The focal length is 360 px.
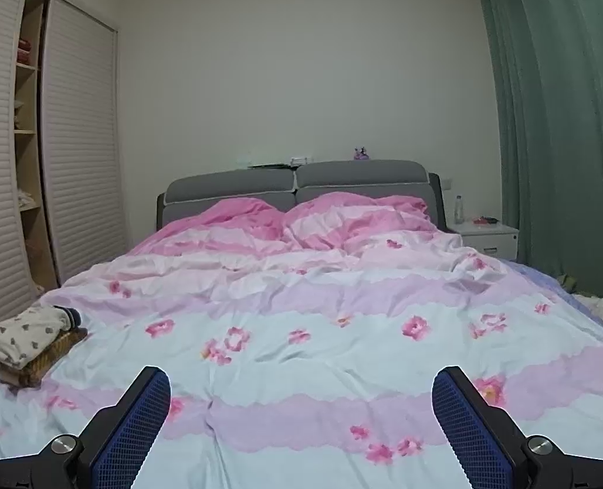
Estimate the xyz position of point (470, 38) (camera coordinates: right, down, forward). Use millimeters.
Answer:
(1305, -1627, 2248)

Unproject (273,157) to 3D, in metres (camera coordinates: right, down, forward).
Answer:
(-0.206, -0.634, 2.570)

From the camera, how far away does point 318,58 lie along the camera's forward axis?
242.1 centimetres

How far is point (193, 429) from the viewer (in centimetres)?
48.7

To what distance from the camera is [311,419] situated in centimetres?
50.9

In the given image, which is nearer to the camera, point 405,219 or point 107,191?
point 405,219

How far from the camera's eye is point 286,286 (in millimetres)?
914

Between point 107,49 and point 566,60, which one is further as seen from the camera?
point 107,49

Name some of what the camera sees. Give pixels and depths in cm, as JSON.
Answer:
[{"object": "bed", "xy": [325, 478], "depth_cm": 38.5}, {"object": "duvet", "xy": [353, 343], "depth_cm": 70.4}, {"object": "folded small clothes", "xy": [28, 341], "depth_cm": 61.3}, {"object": "curtains", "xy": [588, 127], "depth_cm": 137.2}]

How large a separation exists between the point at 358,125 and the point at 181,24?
164.7cm

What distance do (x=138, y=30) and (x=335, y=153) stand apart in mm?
1971

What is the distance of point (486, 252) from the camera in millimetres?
2334

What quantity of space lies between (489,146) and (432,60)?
0.78m

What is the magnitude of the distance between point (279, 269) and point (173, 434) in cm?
64.5

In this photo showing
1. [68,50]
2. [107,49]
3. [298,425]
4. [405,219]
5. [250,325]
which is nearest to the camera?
[298,425]

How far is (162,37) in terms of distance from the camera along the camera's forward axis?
241.3 cm

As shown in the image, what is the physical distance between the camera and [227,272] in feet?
3.46

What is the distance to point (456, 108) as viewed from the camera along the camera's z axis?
239.8cm
